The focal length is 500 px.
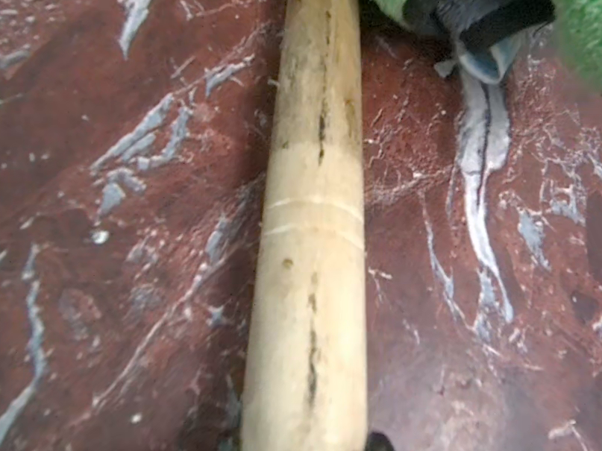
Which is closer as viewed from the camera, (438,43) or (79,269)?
(79,269)

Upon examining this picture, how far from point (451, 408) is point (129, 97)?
108 mm

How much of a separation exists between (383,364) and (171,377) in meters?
0.05

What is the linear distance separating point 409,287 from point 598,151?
9.0cm

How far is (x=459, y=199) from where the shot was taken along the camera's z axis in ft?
0.47

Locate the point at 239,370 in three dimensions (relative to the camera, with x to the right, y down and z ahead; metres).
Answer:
(-0.013, 0.029, 0.113)

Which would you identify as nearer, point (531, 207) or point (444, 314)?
point (444, 314)

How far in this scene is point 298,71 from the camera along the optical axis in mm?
123

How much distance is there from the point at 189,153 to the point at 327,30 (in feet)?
0.15

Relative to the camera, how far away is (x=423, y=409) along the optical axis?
0.12m

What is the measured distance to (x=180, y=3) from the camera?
0.14 metres

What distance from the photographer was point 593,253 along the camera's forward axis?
0.494 ft

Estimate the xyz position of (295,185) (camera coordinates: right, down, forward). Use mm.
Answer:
(-1, -9, 108)

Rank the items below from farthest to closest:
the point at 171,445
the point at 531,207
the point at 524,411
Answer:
the point at 531,207, the point at 524,411, the point at 171,445

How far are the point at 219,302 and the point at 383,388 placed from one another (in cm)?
4.2

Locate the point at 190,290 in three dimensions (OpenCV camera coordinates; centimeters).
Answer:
(-2.5, 1.3, 11.6)

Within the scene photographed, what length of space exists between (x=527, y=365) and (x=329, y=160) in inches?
2.83

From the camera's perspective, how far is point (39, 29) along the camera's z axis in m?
0.13

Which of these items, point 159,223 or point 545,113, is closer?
point 159,223

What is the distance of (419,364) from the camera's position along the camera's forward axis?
124 millimetres

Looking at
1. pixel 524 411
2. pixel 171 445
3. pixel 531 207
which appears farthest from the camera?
pixel 531 207

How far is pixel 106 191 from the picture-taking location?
11.9 centimetres

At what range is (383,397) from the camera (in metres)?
0.12
